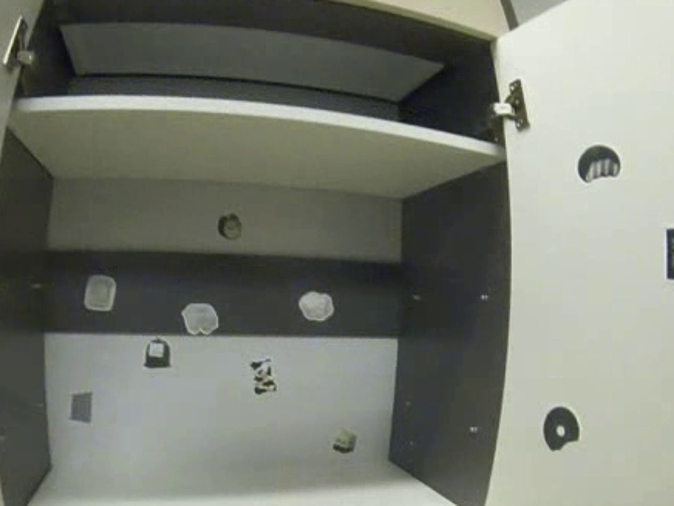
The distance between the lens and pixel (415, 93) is 27.0 inches.
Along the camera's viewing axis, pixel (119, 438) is 21.3 inches out.
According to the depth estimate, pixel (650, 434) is 10.8 inches from the camera.
